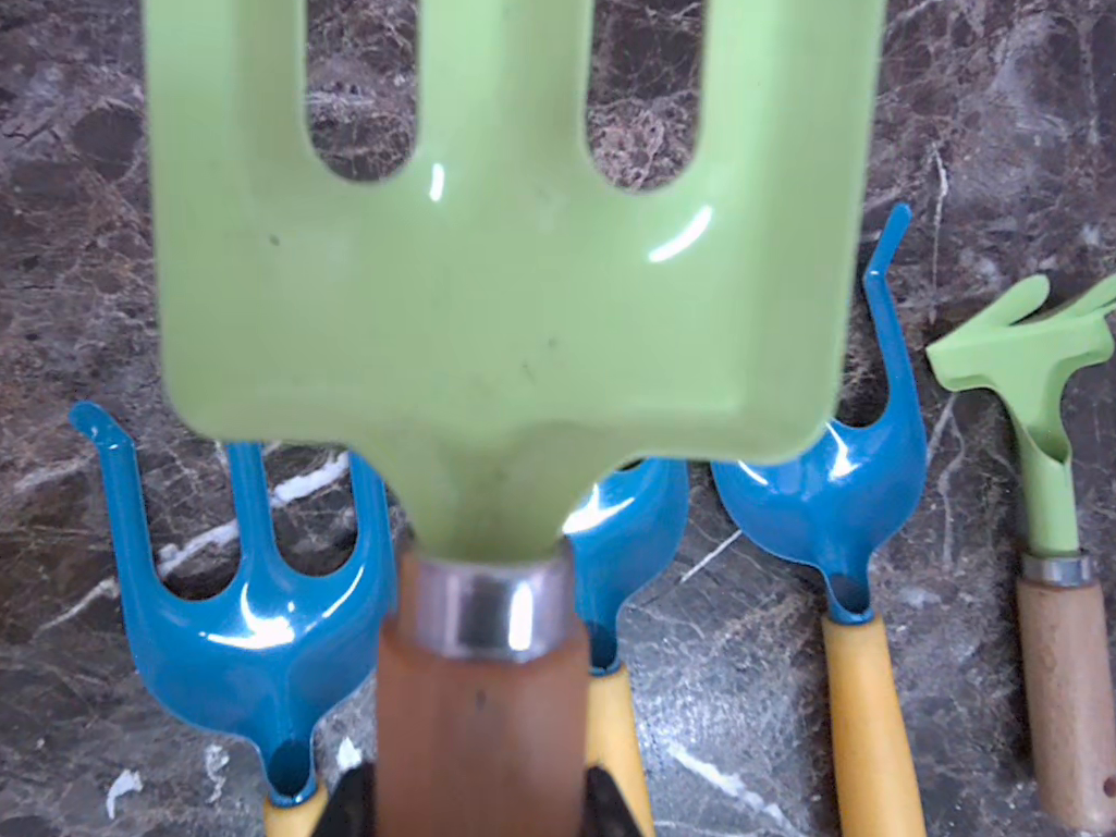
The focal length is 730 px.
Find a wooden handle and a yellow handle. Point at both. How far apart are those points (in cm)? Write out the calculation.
Wooden handle: at (1070, 701), depth ≈ 24.0 cm
Yellow handle: at (874, 764), depth ≈ 22.5 cm
Difference in the image plane ≈ 7.3 cm
Depth difference = 24.0 - 22.5 = 1.5 cm
Distance = √(difference in the image plane² + depth difference²) = √(7.3² + 1.5²) = 7.5 cm
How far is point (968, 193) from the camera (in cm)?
24.2
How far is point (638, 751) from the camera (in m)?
0.21
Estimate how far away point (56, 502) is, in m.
0.19
